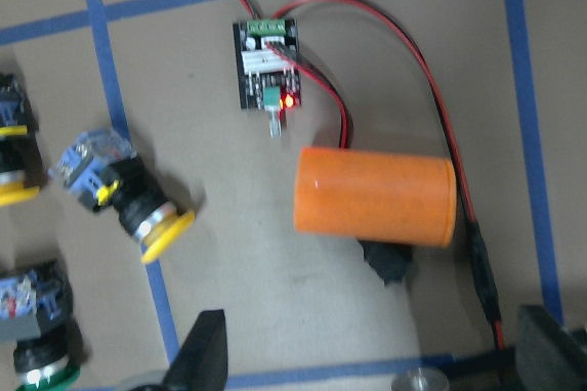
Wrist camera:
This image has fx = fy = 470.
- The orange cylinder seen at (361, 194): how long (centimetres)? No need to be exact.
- 8 cm
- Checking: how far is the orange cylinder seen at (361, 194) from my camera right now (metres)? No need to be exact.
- 0.24 m
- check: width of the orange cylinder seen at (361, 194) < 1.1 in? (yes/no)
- no
